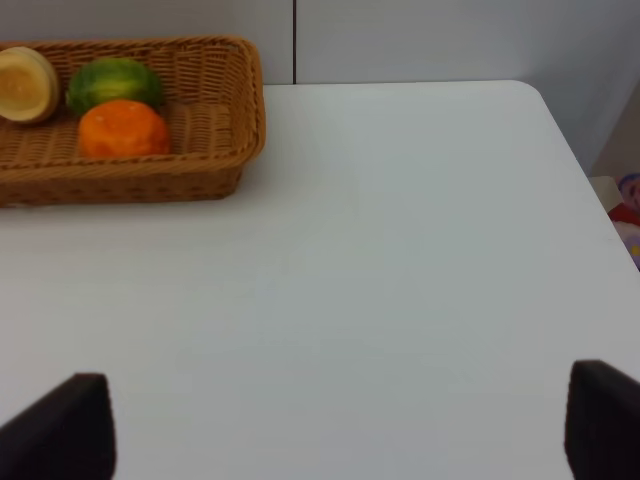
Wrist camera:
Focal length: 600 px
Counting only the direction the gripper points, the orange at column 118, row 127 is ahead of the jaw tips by 40.4 centimetres.
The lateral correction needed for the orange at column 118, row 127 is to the left.
